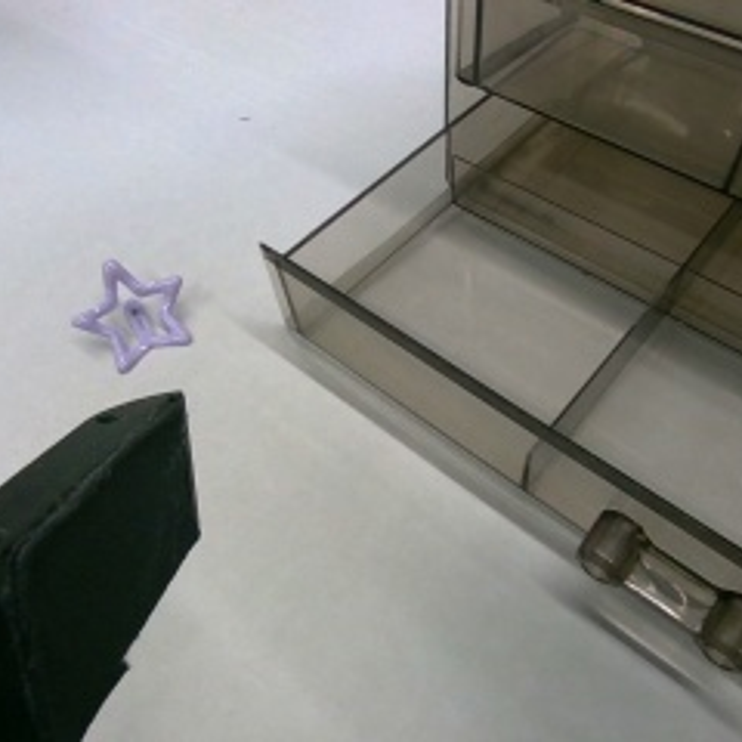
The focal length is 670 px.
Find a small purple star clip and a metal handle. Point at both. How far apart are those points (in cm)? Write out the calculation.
Small purple star clip: at (149, 332), depth ≈ 18.2 cm
Metal handle: at (724, 616), depth ≈ 11.7 cm
Difference in the image plane ≈ 13.9 cm
Depth difference = 18.2 - 11.7 = 6.5 cm
Total distance = √(difference in the image plane² + depth difference²) = √(13.9² + 6.5²) = 15.3 cm
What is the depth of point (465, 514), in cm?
14.9
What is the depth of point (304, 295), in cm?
15.9
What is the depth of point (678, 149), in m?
0.156
